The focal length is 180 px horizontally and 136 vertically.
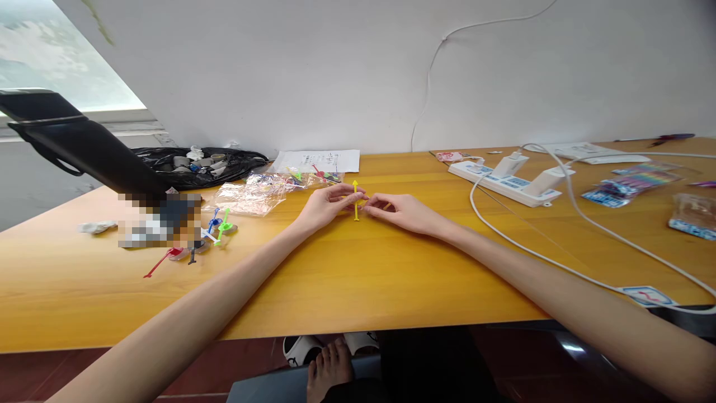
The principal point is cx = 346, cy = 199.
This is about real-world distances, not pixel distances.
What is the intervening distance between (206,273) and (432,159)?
659 millimetres

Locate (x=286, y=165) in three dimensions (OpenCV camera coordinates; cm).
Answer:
(-18.6, -14.1, 55.1)

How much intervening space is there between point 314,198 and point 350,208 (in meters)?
0.08

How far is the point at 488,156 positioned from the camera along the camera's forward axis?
1.924ft

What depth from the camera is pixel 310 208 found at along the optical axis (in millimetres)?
286

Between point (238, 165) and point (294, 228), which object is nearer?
point (294, 228)

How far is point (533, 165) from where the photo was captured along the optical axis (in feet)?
2.02

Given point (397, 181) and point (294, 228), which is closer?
point (294, 228)

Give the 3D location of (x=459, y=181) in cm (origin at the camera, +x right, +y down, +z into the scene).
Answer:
(28.6, -6.2, 44.3)

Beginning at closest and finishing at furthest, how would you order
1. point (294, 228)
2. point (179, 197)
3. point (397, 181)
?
point (294, 228)
point (397, 181)
point (179, 197)

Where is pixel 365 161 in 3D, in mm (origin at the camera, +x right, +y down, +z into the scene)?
(73, -191, 658)

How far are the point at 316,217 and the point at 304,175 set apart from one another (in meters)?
0.23

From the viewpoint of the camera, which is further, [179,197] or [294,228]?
[179,197]

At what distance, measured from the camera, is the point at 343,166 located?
52.9 centimetres

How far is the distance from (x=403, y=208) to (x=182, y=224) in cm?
65.0

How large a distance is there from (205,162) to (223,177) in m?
0.14

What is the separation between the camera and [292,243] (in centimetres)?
25.1

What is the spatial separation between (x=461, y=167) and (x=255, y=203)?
0.52 metres

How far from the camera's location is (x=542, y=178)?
0.32 m

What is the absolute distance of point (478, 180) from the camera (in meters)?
0.41

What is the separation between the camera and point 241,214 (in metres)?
0.36

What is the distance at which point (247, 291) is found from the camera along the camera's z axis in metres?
0.21

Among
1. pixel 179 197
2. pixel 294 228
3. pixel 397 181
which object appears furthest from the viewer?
pixel 179 197
